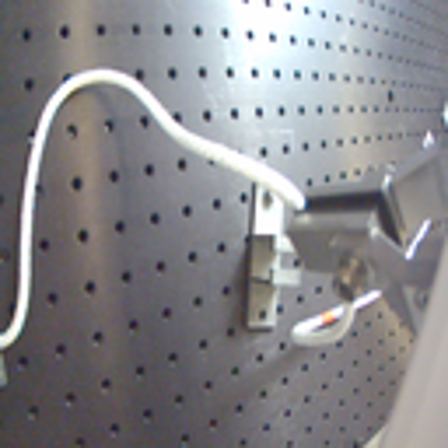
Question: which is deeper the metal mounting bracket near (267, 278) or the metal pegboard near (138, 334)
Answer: metal mounting bracket

